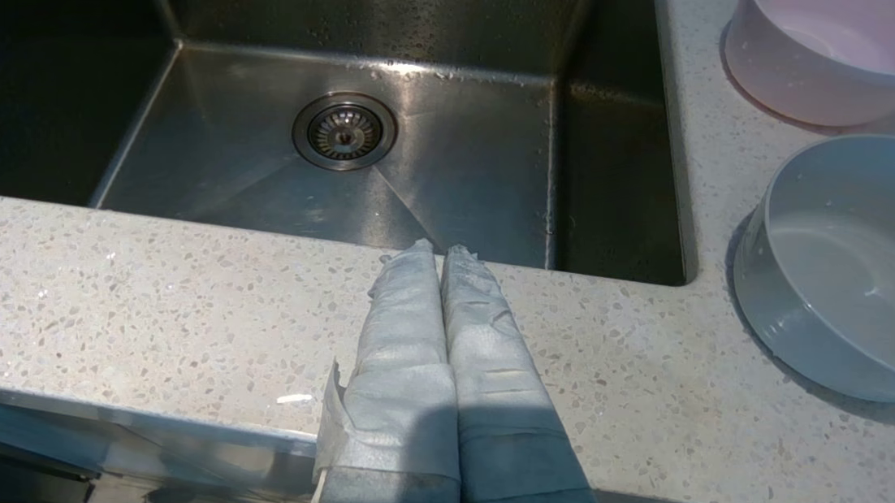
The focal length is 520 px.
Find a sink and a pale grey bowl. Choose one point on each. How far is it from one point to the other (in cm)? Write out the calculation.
Sink: pixel (447, 187), depth ≈ 53.2 cm
Pale grey bowl: pixel (829, 260), depth ≈ 24.6 cm
Offset across the image ≈ 17.4 cm
Depth offset = 53.2 - 24.6 = 28.6 cm
Straight-line distance = sqrt(offset across the image^2 + depth offset^2) = sqrt(17.4^2 + 28.6^2) = 33.5 cm
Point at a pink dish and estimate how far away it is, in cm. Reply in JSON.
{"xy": [813, 60], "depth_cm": 26.1}
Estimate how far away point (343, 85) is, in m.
0.61
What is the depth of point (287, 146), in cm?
57.0
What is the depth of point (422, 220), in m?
0.51
